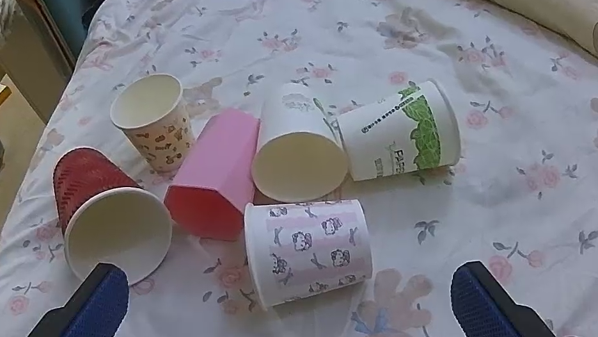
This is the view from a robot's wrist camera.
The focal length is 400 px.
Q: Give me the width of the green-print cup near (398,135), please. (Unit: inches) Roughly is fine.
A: Roughly 2 in.
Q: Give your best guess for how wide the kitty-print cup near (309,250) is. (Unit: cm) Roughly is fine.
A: Roughly 7 cm.
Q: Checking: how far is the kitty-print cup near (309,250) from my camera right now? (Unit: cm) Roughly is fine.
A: Roughly 22 cm.
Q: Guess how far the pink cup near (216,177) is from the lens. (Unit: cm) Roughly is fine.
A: Roughly 27 cm.
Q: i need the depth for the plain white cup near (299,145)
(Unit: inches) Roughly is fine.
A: Roughly 11 in.
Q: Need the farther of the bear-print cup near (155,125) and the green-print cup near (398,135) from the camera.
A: The bear-print cup.
